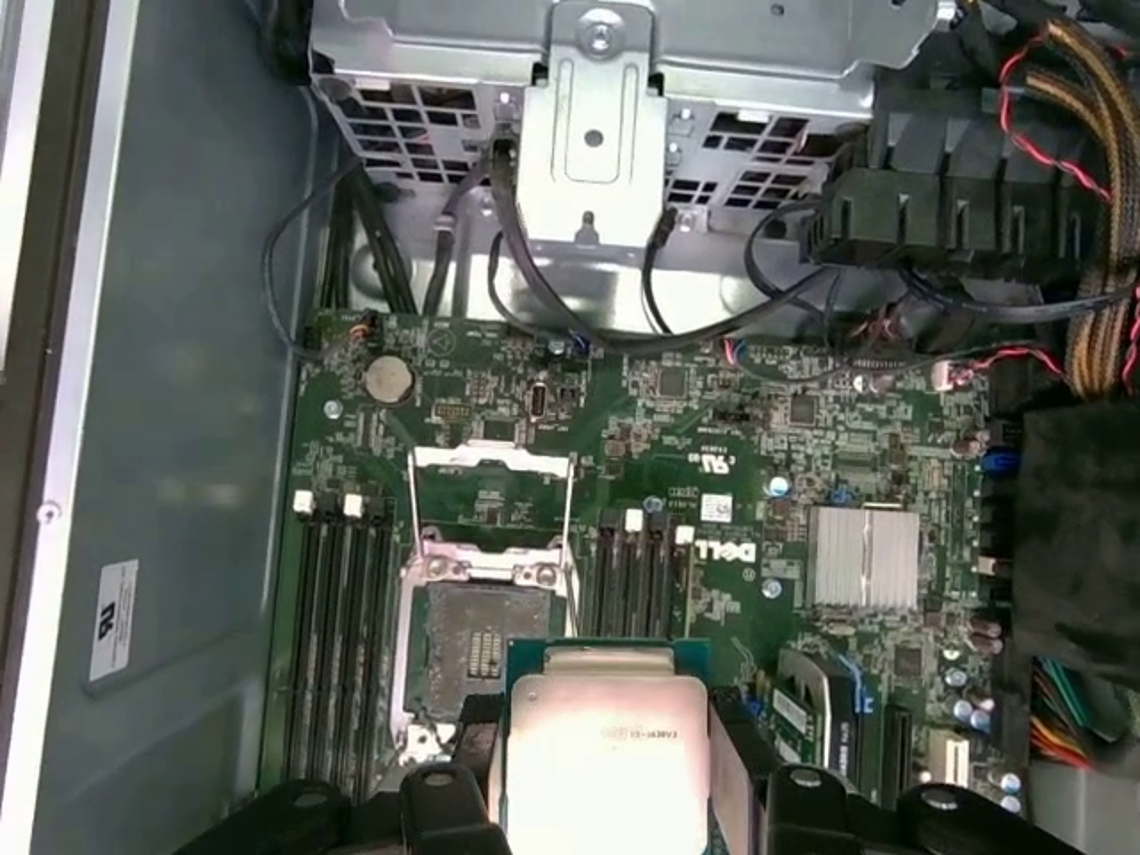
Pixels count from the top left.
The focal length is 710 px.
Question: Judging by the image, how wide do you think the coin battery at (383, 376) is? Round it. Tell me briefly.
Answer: Roughly 2 cm.

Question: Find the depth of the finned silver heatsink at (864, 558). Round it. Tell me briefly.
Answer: The camera is 30 cm from the finned silver heatsink at (864, 558).

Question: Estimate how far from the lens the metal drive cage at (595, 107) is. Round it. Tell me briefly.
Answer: Depth: 23 cm.

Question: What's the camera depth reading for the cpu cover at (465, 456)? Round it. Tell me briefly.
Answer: 30 cm.

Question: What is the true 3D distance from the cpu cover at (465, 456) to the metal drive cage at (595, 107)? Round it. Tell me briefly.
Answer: ~15 cm

